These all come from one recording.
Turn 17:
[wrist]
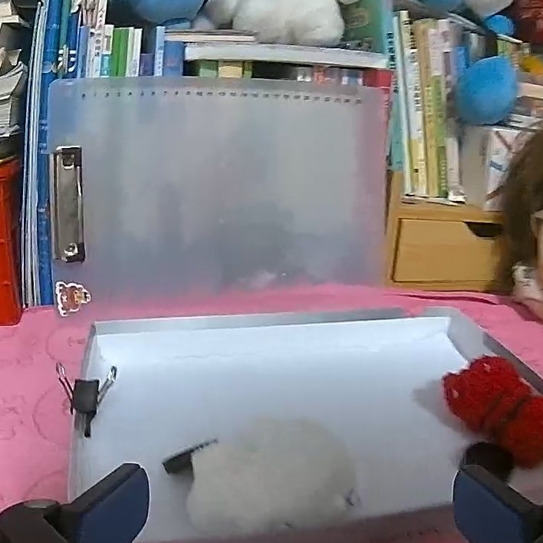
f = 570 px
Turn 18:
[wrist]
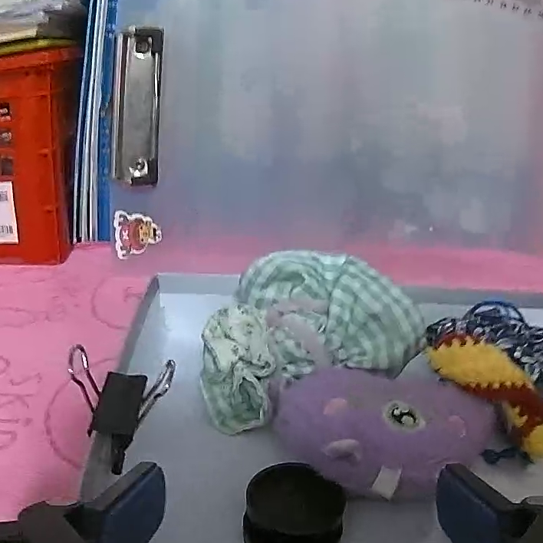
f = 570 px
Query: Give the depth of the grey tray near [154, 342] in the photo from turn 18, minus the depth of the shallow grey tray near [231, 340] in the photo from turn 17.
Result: -0.178 metres
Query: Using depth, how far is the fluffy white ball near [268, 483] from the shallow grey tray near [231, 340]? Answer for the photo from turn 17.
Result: 0.185 metres
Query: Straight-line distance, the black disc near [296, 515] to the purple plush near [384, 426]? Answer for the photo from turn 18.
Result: 0.041 metres
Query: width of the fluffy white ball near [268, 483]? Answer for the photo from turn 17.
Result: 0.079 metres
